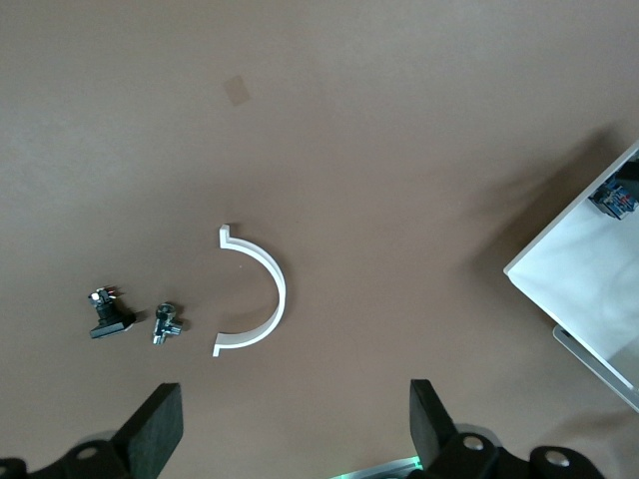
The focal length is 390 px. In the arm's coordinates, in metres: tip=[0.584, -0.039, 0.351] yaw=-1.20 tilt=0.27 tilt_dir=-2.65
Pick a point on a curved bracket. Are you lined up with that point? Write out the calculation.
Curved bracket: at (281, 290)
Where the gripper would land: (304, 194)
Offset right in the picture ≈ -0.035 m
Offset up in the picture ≈ -0.125 m
Picture right, in the arm's axes = (cos(yaw), sin(yaw)) = (cos(-1.20), sin(-1.20)) = (0.362, -0.932)
Picture up, in the arm's axes = (-sin(yaw), cos(yaw)) = (0.932, 0.362)
Move = offset right × picture right + offset up × picture up = -0.035 × (0.362, -0.932) + (-0.125) × (0.932, 0.362) = (-0.129, -0.013) m
Goal = tip + move = (0.584, -0.039) + (-0.129, -0.013) = (0.455, -0.052) m
Length of the move = √((-0.129)² + (-0.013)²) = 0.130 m
Lined up (within 0.02 m)? 0.130 ≥ 0.02, so no
